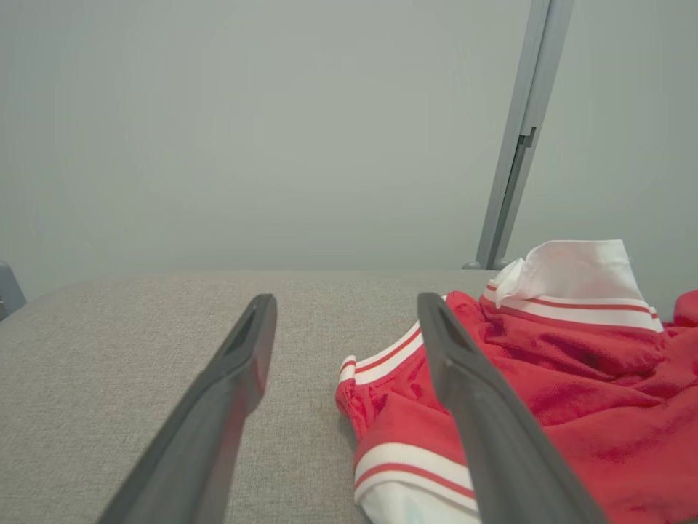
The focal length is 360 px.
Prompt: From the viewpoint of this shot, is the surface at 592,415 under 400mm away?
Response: yep

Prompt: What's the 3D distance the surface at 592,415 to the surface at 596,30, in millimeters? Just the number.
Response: 666

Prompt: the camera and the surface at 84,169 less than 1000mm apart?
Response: yep

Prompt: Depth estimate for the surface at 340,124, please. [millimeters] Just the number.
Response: 614

